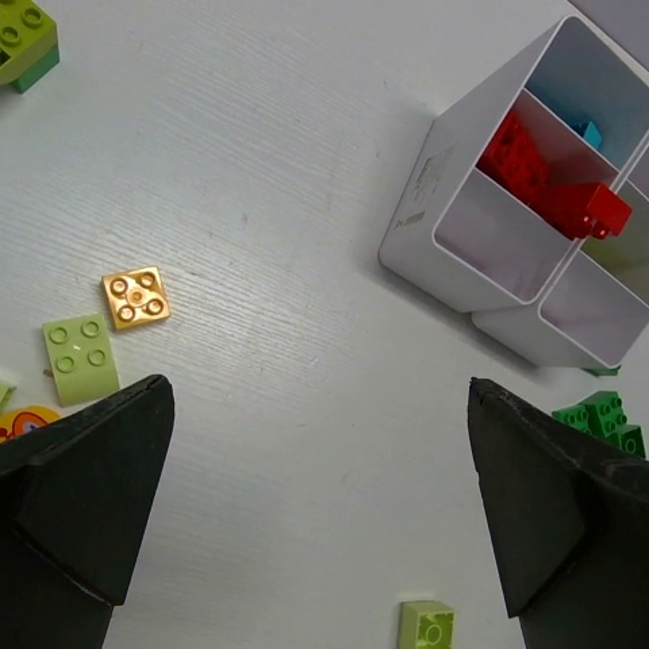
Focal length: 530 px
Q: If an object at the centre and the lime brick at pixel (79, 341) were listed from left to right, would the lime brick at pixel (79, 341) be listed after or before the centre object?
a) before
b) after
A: a) before
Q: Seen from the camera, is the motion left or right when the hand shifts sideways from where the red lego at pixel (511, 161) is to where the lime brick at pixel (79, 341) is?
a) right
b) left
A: b) left
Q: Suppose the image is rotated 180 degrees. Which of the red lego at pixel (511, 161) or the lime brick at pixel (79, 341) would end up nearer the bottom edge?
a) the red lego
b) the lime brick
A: a) the red lego
